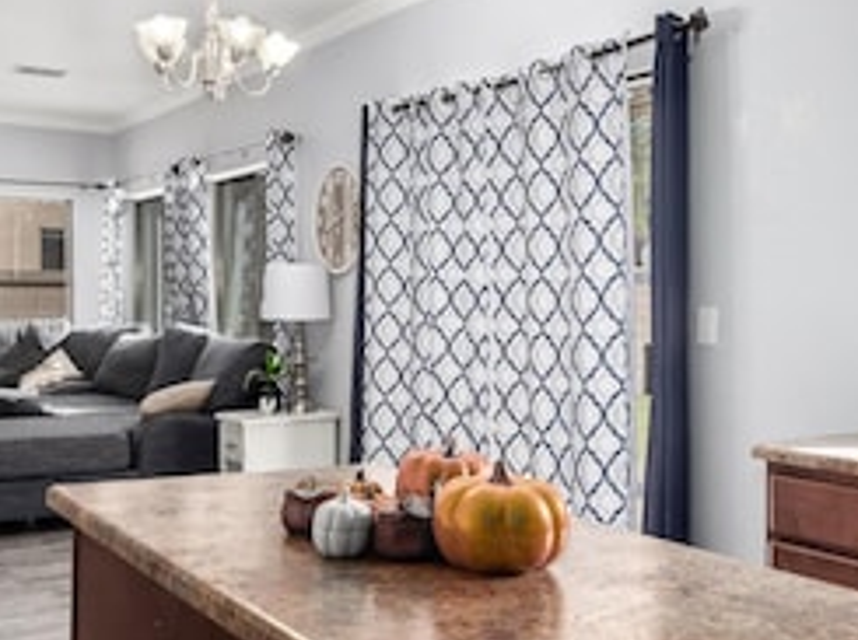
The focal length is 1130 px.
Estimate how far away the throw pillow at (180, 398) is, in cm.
587.9
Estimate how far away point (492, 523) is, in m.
1.372
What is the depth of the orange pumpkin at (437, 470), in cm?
154.4
